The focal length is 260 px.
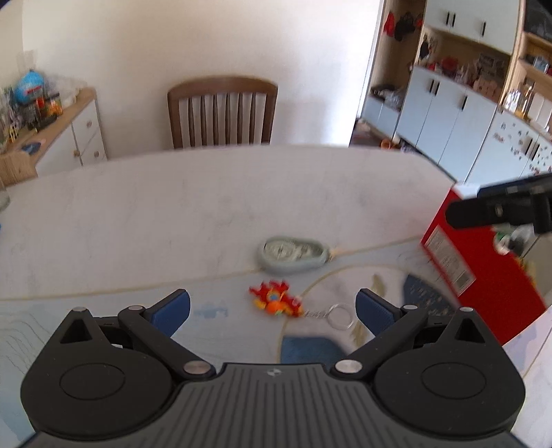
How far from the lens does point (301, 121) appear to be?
1.210 meters

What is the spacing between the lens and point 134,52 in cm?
72.4

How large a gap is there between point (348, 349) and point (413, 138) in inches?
100.83

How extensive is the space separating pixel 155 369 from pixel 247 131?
1.140m

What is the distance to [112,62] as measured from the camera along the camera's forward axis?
71.5 centimetres

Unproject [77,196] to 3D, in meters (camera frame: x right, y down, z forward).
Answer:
(-0.338, -0.060, 0.349)

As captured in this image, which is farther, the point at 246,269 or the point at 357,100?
the point at 357,100

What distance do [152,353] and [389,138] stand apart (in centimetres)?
294.1

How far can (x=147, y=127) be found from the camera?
3.190 ft

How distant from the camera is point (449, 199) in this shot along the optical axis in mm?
284

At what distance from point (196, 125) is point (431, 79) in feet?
7.015

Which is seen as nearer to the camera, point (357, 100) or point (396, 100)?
point (357, 100)

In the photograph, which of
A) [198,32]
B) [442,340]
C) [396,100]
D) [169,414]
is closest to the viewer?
[169,414]

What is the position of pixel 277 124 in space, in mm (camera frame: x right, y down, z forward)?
(18, -515, 1187)

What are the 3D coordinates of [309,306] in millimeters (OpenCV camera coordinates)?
(38, 80, 264)

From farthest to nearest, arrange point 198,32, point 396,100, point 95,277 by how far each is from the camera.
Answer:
point 396,100, point 198,32, point 95,277

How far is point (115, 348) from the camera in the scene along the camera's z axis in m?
0.060

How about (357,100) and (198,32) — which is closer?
(198,32)

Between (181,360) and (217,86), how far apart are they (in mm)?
1044

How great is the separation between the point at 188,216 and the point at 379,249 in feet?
0.873

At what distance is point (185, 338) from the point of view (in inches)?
8.73

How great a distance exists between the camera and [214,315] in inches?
9.62

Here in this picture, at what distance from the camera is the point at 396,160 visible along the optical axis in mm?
554
